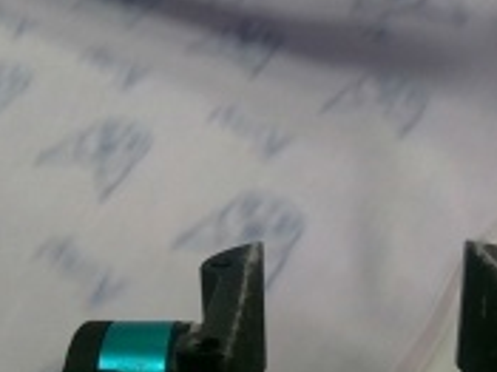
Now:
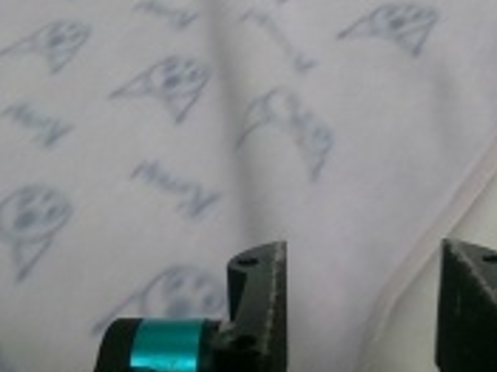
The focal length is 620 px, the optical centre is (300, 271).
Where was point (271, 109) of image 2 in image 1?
out of view
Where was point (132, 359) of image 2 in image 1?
on the gripper
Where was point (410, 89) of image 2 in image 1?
out of view
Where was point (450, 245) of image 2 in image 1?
on the gripper
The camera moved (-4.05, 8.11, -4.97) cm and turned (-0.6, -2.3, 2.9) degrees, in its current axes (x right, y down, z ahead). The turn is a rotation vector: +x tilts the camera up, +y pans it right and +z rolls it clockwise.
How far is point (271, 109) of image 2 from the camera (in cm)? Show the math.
Same point in image 1: out of view, so can't triangulate
Estimated depth ≈ 17.4 cm
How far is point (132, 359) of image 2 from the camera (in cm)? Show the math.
Same point in image 1: it moves with the camera, so can't triangulate
Estimated depth ≈ 7.8 cm
